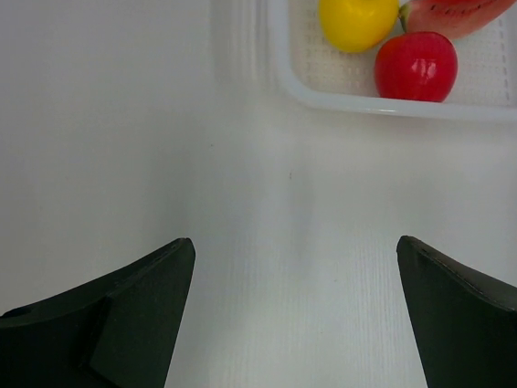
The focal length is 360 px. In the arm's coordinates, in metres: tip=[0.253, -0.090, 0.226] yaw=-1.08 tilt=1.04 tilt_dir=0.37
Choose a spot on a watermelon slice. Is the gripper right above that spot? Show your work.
Watermelon slice: pixel (455, 15)
Where the gripper would land: (254, 253)
Offset right in the image ~ 0.199 m
Offset up in the image ~ 0.243 m
Image right, in the arm's axes = (cos(yaw), sin(yaw)) = (cos(-1.08), sin(-1.08)) = (0.471, -0.882)
Image up, in the arm's axes = (-sin(yaw), cos(yaw)) = (0.882, 0.471)
Move = offset right * image right + offset up * image up = 0.199 * (0.471, -0.882) + 0.243 * (0.882, 0.471) = (0.308, -0.061) m
New position = tip + move = (0.253, -0.090) + (0.308, -0.061) = (0.561, -0.151) m
Length of the move = sqrt(0.308**2 + (-0.061)**2) = 0.314 m
Lined up (within 0.02 m)? 0.314 >= 0.02, so no
